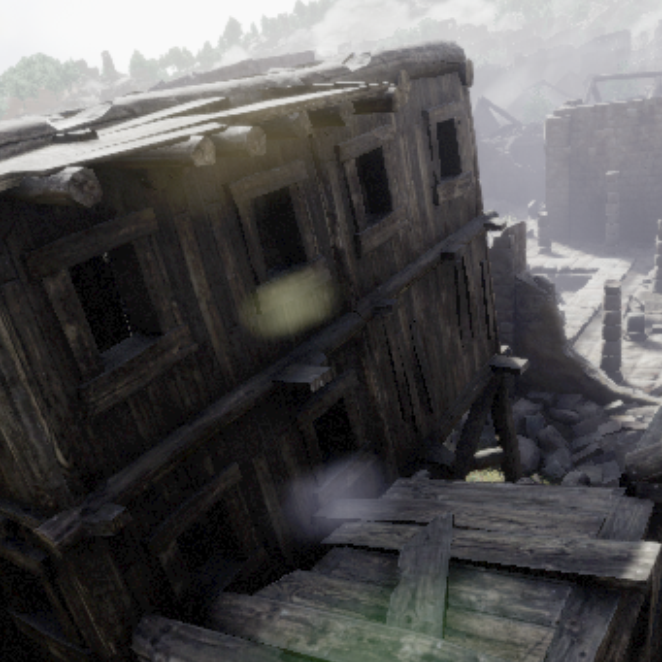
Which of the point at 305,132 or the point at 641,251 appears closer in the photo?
the point at 305,132

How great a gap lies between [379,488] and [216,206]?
16.0ft

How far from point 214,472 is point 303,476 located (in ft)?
5.08

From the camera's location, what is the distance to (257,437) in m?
6.94

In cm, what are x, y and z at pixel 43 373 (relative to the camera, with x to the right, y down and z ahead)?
(-231, 35, 491)

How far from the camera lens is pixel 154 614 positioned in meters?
5.71

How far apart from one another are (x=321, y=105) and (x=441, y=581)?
4.38 meters

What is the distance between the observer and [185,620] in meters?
5.97

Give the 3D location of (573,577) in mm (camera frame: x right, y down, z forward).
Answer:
(1988, 2034, 4997)

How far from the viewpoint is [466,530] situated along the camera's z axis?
6.07 metres

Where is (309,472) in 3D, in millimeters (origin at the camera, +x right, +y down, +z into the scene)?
(-276, 1811, 7721)

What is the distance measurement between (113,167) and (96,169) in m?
0.26

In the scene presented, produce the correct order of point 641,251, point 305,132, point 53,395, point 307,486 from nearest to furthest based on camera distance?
1. point 53,395
2. point 305,132
3. point 307,486
4. point 641,251

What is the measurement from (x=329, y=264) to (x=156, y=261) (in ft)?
9.07

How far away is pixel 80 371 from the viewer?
16.8 ft

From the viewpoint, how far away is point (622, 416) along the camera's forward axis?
16.9m

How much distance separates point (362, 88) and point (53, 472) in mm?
4500

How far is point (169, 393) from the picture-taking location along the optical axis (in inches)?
234

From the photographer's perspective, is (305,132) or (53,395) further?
(305,132)

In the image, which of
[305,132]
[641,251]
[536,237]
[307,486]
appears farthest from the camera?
[536,237]

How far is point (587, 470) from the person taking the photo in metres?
15.4

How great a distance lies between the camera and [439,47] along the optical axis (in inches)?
400

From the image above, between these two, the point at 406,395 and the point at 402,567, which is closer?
the point at 402,567
